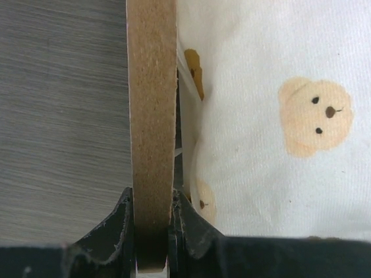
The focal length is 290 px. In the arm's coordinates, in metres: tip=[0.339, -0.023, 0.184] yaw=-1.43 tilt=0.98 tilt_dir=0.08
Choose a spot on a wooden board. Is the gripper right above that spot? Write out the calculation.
Wooden board: pixel (152, 118)
Going straight down, the gripper lands at: (145, 190)
Gap right in the image: about -0.007 m (measured in the arm's xy plane; from this camera angle, the point appears right of the landing spot)
Gap up in the image: about 0.023 m
Image right, in the arm's axes = (cos(yaw), sin(yaw)) = (cos(-1.43), sin(-1.43)) = (0.140, -0.990)
Image up, in the arm's axes = (-sin(yaw), cos(yaw)) = (0.990, 0.140)
Move = gap right * image right + gap up * image up = -0.007 * (0.140, -0.990) + 0.023 * (0.990, 0.140) = (0.022, 0.010) m
New position = tip + move = (0.339, -0.023) + (0.022, 0.010) = (0.361, -0.013) m
Distance to move = sqrt(0.022^2 + 0.010^2) = 0.024 m
Lined up (within 0.02 m)? 0.024 >= 0.02, so no
